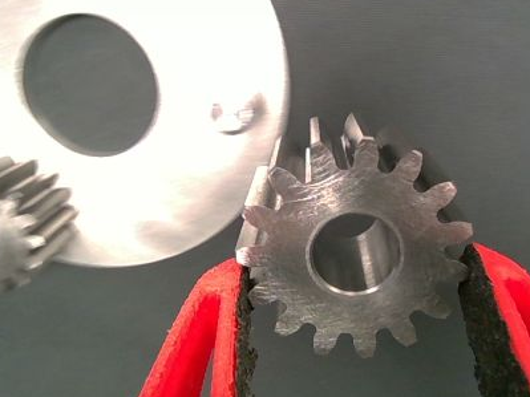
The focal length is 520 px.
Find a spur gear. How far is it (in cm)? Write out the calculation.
Pixel: (351, 244)
Edges: (251, 191), (436, 287)
Size in the image = √((436 − 251)² + (287 − 191)²) = 208 px
Real size ≈ 3.7 cm
Depth = focal length × real size / size in the image = 520 × 3.7 / 208 = 9.2 cm
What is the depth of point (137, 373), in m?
0.211
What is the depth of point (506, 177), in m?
0.186
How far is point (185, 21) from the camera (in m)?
0.167
